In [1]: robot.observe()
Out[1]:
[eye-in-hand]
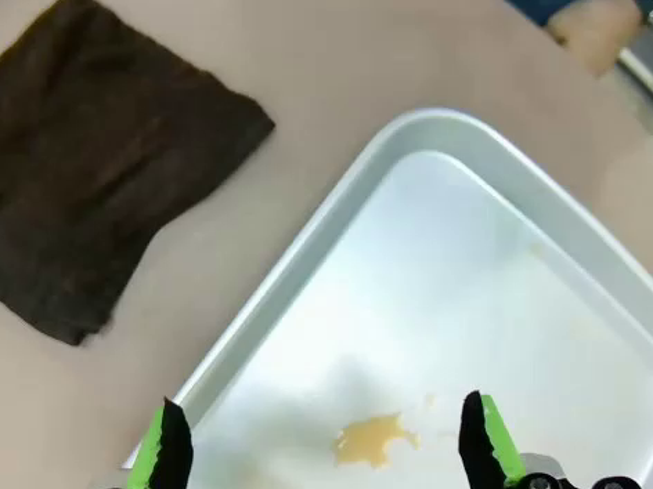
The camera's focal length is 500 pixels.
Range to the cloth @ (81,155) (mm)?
235
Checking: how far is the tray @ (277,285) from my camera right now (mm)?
227
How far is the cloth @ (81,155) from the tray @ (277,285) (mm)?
121
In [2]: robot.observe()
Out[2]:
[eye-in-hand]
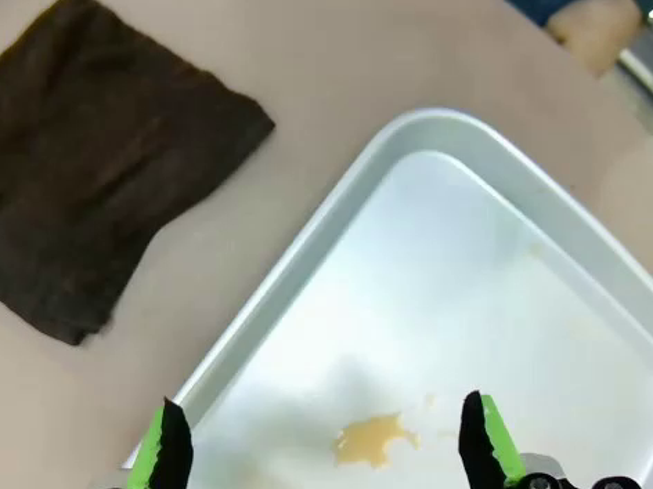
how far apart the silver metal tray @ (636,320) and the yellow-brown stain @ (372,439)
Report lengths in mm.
192
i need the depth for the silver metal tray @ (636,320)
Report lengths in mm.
286
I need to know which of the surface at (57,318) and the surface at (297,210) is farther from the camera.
surface at (297,210)
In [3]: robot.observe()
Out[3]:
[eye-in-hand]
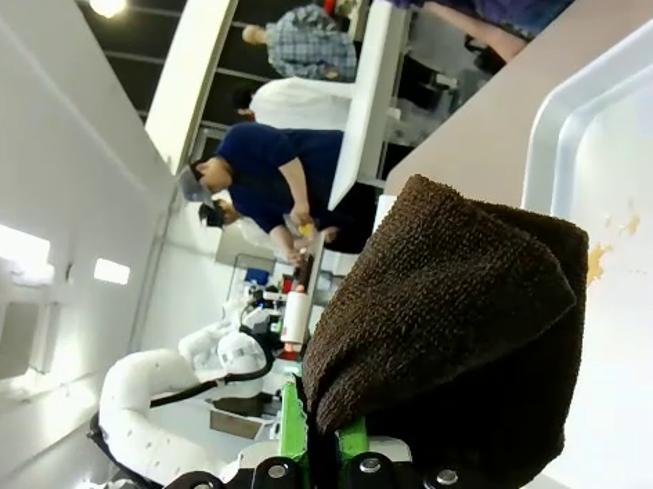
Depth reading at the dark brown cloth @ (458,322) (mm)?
113
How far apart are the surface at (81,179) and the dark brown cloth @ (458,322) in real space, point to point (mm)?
3670
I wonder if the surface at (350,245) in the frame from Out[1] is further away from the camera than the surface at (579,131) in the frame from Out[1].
no
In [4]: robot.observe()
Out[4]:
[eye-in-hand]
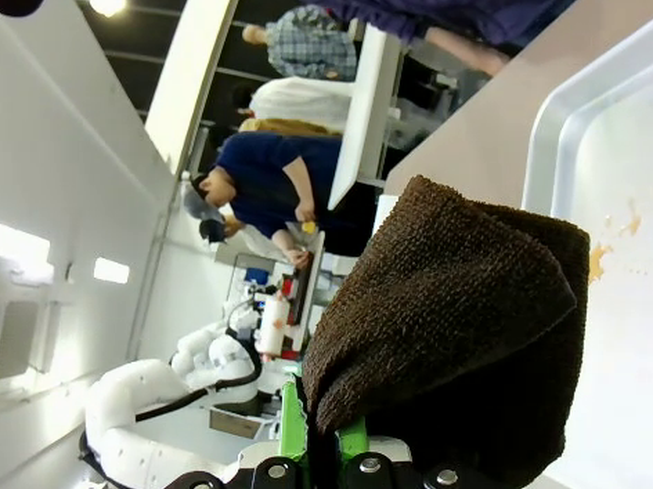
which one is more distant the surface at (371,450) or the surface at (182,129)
surface at (182,129)
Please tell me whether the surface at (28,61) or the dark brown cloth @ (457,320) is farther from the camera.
surface at (28,61)
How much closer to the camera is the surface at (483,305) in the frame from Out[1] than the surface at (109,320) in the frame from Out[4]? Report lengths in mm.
4228
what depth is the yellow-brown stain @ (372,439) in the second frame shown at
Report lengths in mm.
242
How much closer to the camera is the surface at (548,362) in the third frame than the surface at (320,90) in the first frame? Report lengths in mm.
147
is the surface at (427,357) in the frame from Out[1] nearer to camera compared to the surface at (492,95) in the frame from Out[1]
yes
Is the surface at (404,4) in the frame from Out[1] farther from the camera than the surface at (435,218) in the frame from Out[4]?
yes
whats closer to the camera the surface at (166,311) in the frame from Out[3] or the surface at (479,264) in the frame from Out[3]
surface at (479,264) in the frame from Out[3]
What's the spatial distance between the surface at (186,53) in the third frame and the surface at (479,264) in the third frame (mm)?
5498
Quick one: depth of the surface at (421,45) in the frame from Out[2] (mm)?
297
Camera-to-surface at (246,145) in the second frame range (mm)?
252
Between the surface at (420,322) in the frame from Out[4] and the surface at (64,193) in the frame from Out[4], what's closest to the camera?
surface at (420,322) in the frame from Out[4]
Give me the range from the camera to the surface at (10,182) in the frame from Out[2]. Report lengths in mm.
223
